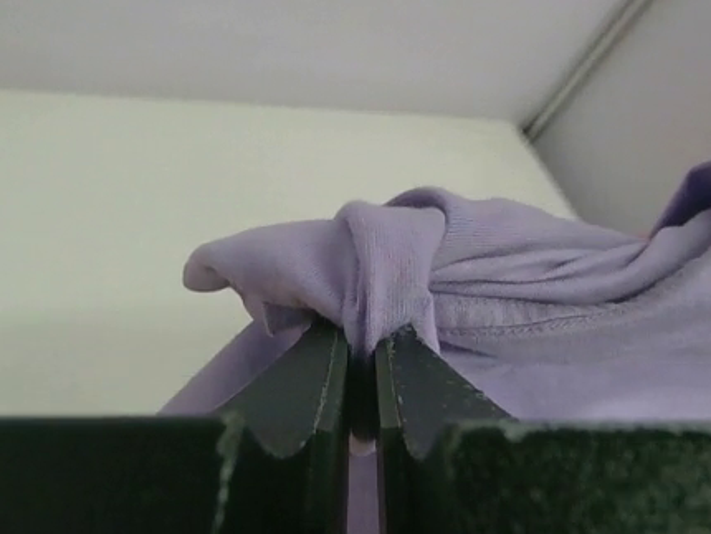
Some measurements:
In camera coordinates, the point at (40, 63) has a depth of 660 millimeters.
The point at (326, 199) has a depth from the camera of 757 millimeters.
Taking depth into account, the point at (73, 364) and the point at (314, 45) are 459 millimeters apart.
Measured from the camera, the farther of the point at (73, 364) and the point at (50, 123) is the point at (50, 123).
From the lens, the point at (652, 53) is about 882 millimeters away.
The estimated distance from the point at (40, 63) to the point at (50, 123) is 66 millimeters.
